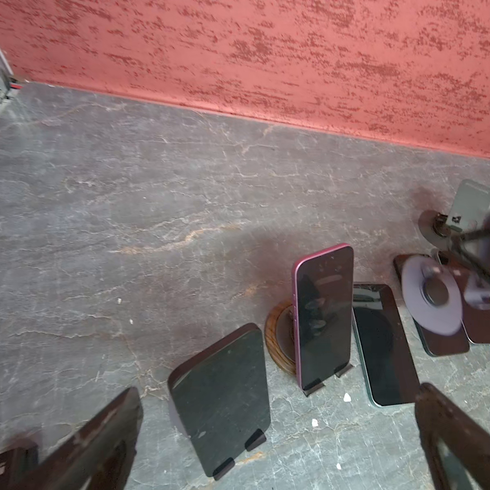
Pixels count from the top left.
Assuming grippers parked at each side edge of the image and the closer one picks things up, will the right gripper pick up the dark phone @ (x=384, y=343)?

yes

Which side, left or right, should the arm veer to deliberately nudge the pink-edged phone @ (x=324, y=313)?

right

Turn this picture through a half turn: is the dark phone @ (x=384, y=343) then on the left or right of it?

left

